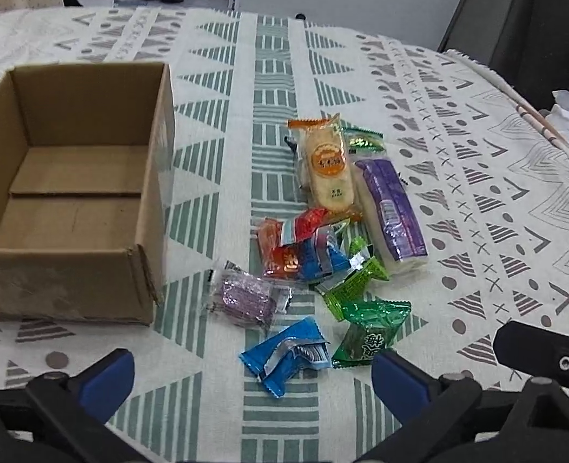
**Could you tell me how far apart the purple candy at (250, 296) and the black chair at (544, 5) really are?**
Approximately 795 mm.

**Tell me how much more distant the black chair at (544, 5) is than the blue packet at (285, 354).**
Approximately 318 mm.

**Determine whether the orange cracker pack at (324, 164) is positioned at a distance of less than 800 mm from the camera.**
Yes.

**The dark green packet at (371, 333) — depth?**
Approximately 264 mm.

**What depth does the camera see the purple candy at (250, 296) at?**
Approximately 282 mm.

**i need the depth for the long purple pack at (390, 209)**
Approximately 342 mm.

